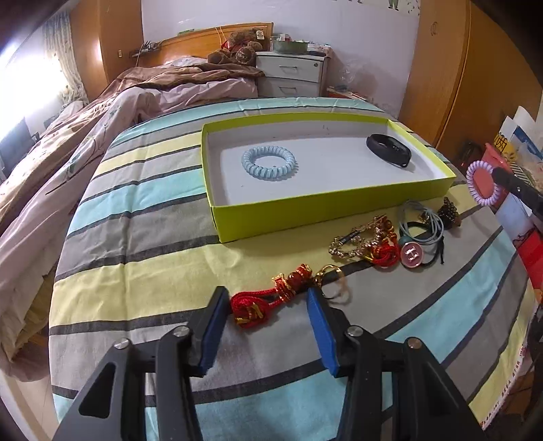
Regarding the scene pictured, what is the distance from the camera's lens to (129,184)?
18.8 centimetres

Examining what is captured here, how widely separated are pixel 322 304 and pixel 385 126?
312 mm

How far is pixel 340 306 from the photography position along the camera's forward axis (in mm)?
121

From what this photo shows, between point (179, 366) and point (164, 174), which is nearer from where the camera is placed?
point (179, 366)

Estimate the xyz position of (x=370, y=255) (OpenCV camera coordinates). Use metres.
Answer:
(0.074, 0.013, 0.140)

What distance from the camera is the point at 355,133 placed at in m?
0.264

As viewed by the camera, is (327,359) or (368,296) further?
(368,296)

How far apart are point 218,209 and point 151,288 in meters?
0.071

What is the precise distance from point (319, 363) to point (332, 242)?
86 millimetres

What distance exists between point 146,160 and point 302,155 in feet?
0.637

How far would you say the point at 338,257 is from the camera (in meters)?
0.143

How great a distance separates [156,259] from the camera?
135 millimetres

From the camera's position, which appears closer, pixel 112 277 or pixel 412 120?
pixel 112 277

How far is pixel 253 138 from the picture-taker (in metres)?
0.236

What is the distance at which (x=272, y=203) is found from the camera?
125 mm

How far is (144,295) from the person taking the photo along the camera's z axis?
118 millimetres

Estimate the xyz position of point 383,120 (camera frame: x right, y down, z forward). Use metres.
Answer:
(0.181, -0.186, 0.257)

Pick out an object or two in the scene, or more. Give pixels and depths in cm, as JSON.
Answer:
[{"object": "red knot", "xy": [253, 305], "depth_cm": 11.4}]
